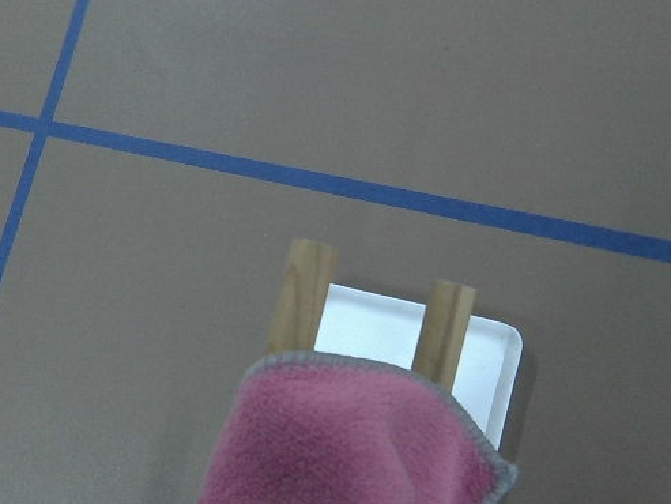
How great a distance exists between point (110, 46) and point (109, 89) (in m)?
0.028

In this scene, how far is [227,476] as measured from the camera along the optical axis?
183 millimetres

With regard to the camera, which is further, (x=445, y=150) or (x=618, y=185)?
(x=445, y=150)

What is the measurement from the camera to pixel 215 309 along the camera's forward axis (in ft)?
1.126

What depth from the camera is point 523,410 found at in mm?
297

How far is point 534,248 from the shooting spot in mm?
310

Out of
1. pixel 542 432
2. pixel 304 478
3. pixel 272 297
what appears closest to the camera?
pixel 304 478

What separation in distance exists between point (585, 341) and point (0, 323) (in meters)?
0.330

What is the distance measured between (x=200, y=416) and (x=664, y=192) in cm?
25.3

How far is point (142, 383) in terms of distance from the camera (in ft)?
1.132

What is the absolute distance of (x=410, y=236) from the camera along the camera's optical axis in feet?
1.068

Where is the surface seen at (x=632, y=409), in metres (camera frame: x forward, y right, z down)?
(0.287, 0.132, 0.070)

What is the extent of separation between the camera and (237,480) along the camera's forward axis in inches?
7.10

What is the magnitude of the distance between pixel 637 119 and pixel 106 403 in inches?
12.26

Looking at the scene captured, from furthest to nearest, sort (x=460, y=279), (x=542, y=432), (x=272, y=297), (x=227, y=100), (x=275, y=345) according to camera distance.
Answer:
1. (x=227, y=100)
2. (x=272, y=297)
3. (x=460, y=279)
4. (x=542, y=432)
5. (x=275, y=345)

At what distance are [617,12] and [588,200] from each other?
3.76 inches

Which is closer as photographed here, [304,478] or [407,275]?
[304,478]

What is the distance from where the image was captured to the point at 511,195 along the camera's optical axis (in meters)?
0.318

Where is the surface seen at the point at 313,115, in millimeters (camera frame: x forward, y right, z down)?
(352, -12, -75)

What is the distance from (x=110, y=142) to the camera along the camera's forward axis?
1.250 ft

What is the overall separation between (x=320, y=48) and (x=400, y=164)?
84 millimetres

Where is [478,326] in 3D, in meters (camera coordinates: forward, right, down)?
(0.306, 0.068, 0.036)

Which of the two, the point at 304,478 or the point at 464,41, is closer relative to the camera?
the point at 304,478
